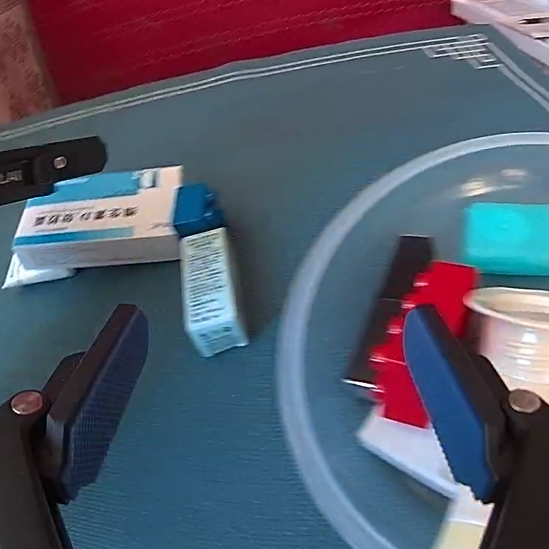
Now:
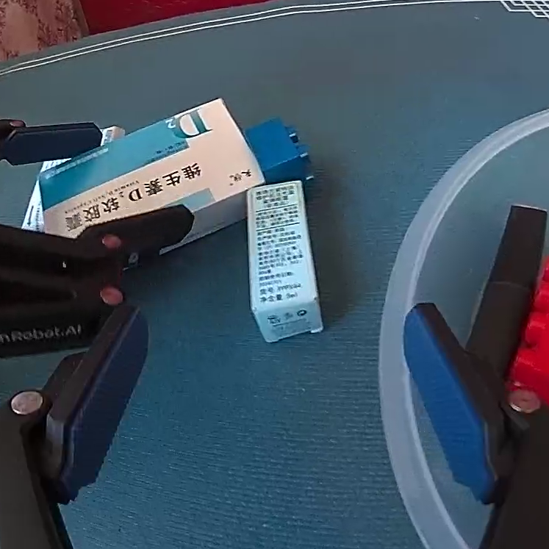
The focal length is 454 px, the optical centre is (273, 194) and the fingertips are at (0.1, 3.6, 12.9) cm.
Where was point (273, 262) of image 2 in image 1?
[202, 293]
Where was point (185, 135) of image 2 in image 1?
[140, 186]
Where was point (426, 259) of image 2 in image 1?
[321, 285]
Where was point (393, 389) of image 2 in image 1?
[290, 393]
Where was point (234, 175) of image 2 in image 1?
[157, 223]
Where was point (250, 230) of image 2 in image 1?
[184, 268]
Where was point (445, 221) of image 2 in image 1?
[340, 252]
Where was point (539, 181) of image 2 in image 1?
[431, 210]
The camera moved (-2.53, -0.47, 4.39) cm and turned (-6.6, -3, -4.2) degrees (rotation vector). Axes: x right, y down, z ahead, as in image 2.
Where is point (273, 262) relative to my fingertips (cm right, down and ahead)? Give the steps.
Same point in image 1: (202, 293)
Lens distortion: small
Without the rotation = (202, 293) rotated by (6.6, 3, 4.2) degrees = (222, 234)
Shift in x = 222 - 273 = -51 px
Pixels from centre = 222 - 273 = -51 px
Depth = (focal length × move right - pixels from centre × move ahead) / shift = (454 × (-2.53) - (-51) × 4.39) / (-51) = (-1148.62 - (-223.89)) / (-51) = -924.73 / (-51) = 18.1 cm
Right of the camera = (x - centre x) × depth / focal length = (273 - 273) × 18.1 / 454 = 0.0 cm
Down from the camera = (y - centre y) × depth / focal length = (262 - 194) × 18.1 / 454 = 2.7 cm
Offset = (right, down, depth) - fingertips = (0.0, 2.7, 18.1) - (0.1, 3.6, 12.9) = (-0.1, -0.9, 5.2) cm
Would the fingertips close on that exact spot? no
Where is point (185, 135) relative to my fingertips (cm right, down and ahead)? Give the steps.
Same point in image 1: (140, 186)
Lens distortion: too large to triangulate
Depth by eye ≈ 22.6 cm
Right of the camera = (x - centre x) × depth / focal length = (185 - 273) × 22.6 / 454 = -4.4 cm
Down from the camera = (y - centre y) × depth / focal length = (135 - 194) × 22.6 / 454 = -2.9 cm
Offset = (right, down, depth) - fingertips = (-4.4, -2.9, 22.6) - (0.1, 3.6, 12.9) = (-4.5, -6.5, 9.7) cm
Would the fingertips close on that exact spot? no
